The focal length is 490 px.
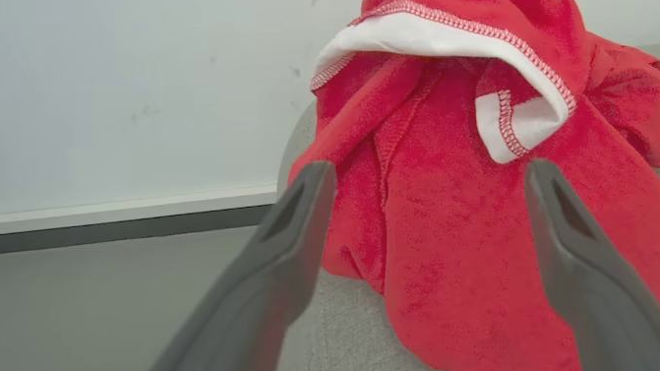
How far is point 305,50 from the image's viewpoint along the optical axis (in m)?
0.560

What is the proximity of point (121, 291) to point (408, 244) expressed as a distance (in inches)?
23.20

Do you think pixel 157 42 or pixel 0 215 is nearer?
pixel 157 42

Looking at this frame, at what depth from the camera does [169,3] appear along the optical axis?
1.754ft

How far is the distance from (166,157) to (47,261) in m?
0.232

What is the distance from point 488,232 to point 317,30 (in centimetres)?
40.8

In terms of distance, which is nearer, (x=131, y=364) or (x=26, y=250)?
(x=131, y=364)

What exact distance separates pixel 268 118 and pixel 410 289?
1.500 ft

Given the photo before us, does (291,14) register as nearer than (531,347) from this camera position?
No

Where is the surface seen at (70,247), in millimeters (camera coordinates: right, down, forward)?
(-352, 84, 761)

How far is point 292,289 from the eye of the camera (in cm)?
8.9

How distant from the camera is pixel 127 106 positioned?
2.042 ft

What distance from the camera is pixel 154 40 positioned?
1.853ft

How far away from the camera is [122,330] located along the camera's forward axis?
25.83 inches

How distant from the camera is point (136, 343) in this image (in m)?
0.640

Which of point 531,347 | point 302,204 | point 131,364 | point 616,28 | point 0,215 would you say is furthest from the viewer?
point 0,215

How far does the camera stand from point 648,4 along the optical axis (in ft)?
1.607

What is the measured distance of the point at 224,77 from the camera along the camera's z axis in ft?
1.935

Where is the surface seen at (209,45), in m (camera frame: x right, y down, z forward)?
(-0.130, -0.155, 0.564)

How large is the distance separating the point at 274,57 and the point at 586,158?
44.1 centimetres

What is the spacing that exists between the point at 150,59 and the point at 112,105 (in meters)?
0.083

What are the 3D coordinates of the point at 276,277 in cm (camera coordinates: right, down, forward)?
(-0.8, 1.5, 8.4)

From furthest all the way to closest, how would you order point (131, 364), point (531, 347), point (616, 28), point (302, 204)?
point (131, 364) > point (616, 28) > point (531, 347) > point (302, 204)
